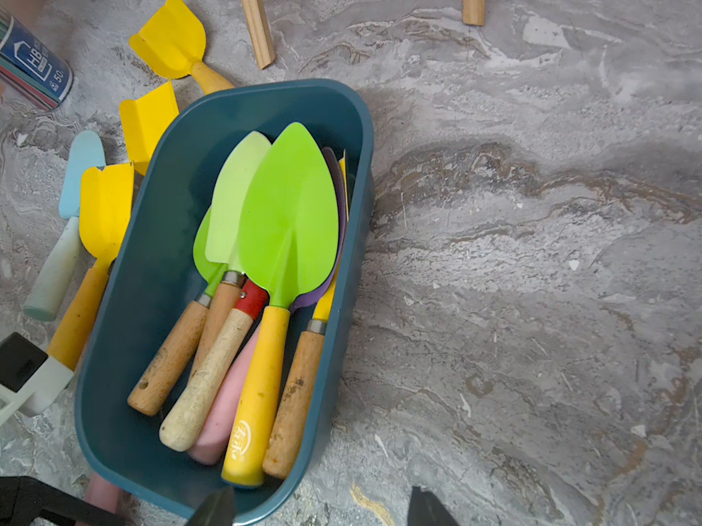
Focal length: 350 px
Imagine showing someone this image flipped left-to-right; which object would they see farther right, the pale blue shovel at (43, 302) or the green blade at (289, 210)?
Options: the pale blue shovel | the green blade
the pale blue shovel
Which direction would be a mistaken instruction for sliding from the green blade at (289, 210) over to the pale blue shovel at (43, 302) in this image, right or left?
Options: left | right
right
